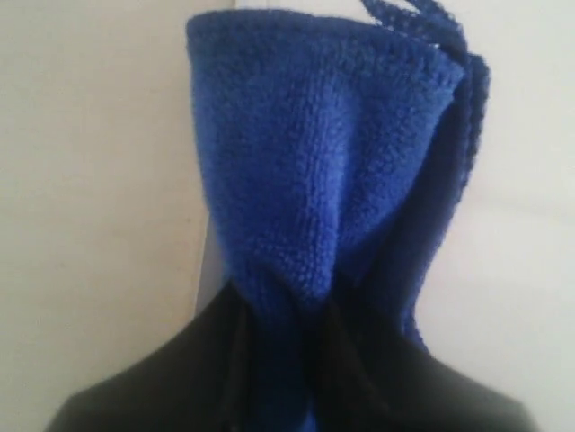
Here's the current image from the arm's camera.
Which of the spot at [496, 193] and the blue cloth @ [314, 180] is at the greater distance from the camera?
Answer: The spot at [496, 193] is deeper.
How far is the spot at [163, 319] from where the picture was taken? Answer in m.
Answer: Somewhere near 0.136 m.
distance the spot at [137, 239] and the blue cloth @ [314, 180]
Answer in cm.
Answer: About 6.2 cm apart.
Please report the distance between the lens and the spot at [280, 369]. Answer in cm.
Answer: Approximately 10.7 cm.
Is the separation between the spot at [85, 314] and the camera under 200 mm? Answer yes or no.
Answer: Yes.
